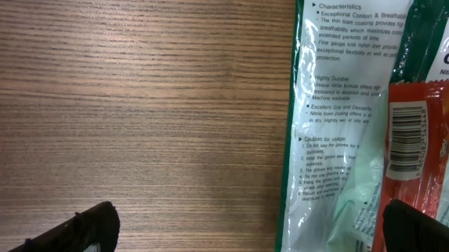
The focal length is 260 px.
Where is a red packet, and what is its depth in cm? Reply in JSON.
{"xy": [420, 101], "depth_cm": 9.9}
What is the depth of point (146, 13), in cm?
13.2
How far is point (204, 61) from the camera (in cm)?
13.9
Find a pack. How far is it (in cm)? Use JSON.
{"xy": [350, 16], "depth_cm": 12.3}
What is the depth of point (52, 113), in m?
0.14
